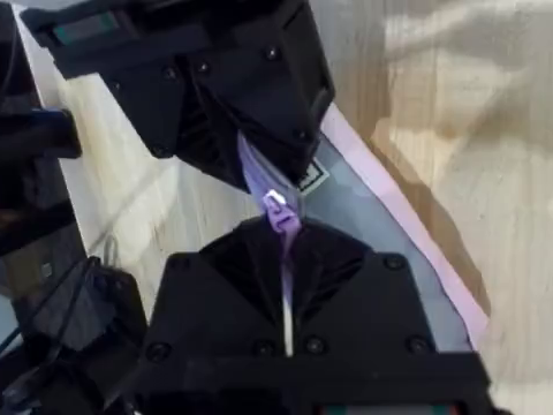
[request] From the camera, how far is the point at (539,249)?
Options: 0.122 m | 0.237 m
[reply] 0.237 m
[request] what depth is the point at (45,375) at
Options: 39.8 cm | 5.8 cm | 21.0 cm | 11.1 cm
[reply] 39.8 cm
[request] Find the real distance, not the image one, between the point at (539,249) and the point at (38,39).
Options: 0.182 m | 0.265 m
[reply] 0.265 m
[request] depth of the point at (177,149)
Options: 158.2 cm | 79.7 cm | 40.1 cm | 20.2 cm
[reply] 20.2 cm
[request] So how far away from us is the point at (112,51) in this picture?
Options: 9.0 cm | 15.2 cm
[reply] 15.2 cm
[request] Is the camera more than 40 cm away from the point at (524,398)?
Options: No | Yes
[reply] No
